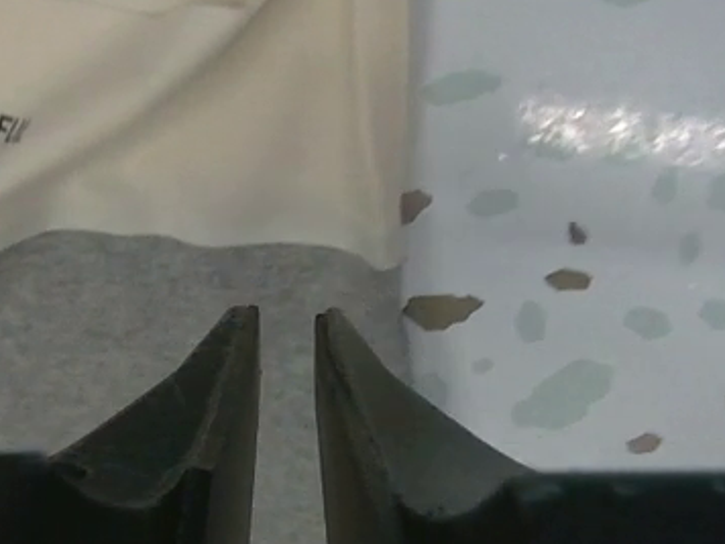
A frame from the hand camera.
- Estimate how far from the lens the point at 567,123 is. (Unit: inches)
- 7.1 in
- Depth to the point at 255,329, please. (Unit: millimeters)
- 137 mm
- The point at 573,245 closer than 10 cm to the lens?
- No
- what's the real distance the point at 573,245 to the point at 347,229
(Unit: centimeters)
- 5.4 cm
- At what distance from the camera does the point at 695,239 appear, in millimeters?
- 191 mm
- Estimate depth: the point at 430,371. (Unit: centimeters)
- 21.4 cm
